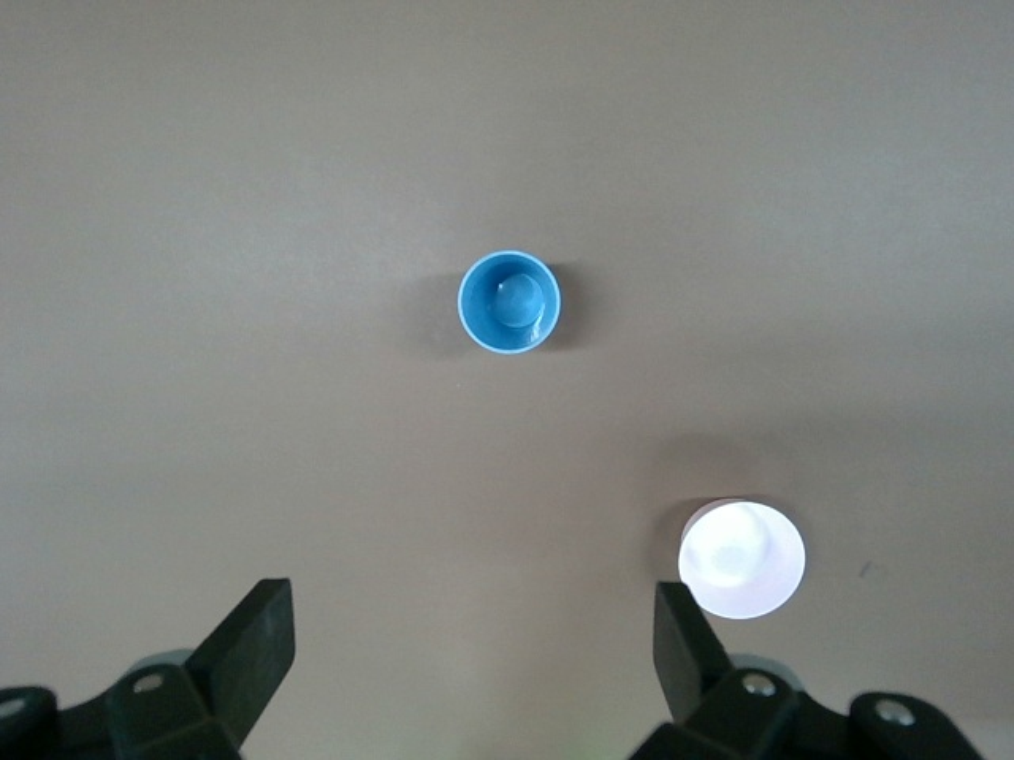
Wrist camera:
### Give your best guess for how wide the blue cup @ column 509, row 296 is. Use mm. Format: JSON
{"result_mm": 90}

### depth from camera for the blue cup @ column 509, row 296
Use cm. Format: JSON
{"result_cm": 59.2}

